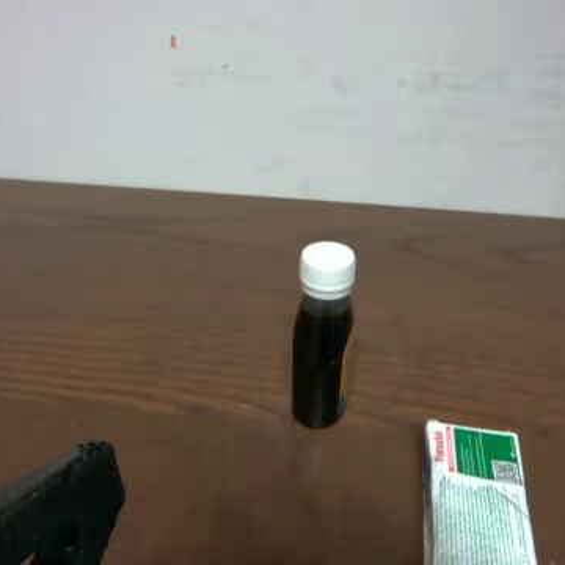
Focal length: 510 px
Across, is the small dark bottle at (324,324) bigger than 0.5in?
Yes
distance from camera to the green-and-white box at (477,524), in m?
0.232
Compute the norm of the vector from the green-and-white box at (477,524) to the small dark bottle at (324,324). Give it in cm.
12.4
